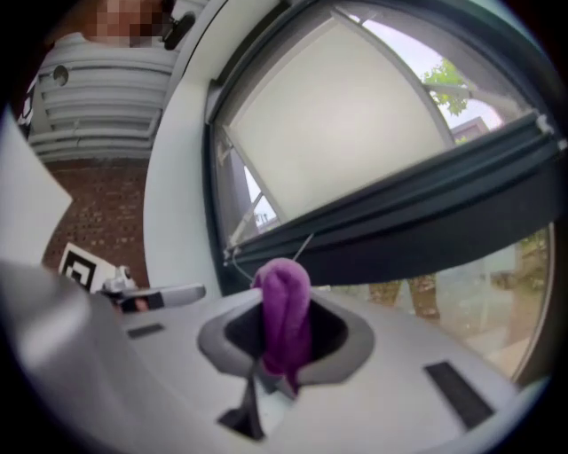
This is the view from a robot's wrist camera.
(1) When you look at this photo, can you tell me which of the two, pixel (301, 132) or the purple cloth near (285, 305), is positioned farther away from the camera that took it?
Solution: Pixel (301, 132) is further.
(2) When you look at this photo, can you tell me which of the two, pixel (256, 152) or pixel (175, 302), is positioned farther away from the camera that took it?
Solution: Pixel (256, 152) is further.
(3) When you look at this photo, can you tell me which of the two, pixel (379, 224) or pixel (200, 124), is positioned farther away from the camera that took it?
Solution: Pixel (200, 124) is further.
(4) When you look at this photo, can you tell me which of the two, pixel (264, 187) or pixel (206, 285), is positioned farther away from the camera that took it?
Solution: Pixel (264, 187) is further.
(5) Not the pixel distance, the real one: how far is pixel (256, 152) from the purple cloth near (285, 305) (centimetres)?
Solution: approx 72 cm
